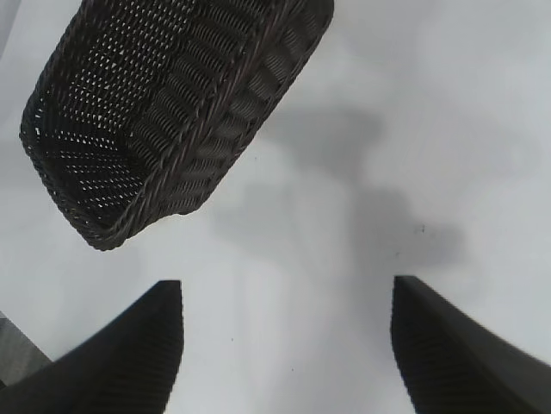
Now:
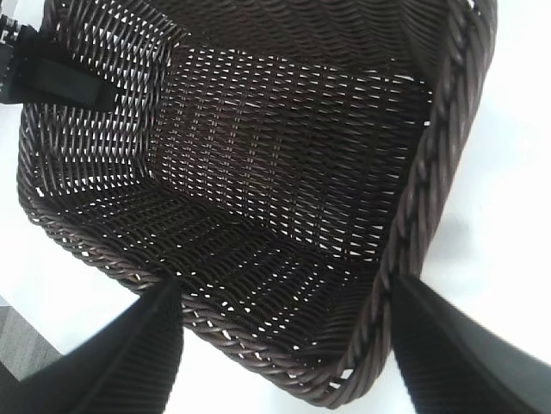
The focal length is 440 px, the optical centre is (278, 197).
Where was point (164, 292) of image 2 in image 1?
on the gripper
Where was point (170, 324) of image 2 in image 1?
on the gripper
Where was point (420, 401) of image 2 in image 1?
on the gripper
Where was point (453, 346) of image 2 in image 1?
on the gripper
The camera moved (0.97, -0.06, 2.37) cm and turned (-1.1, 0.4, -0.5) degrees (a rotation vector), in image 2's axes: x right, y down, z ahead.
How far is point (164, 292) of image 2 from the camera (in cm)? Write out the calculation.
In image 1: it moves with the camera, so can't triangulate
Estimated depth ≈ 10.8 cm
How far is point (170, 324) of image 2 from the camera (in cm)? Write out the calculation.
In image 1: it moves with the camera, so can't triangulate
Estimated depth ≈ 10.9 cm
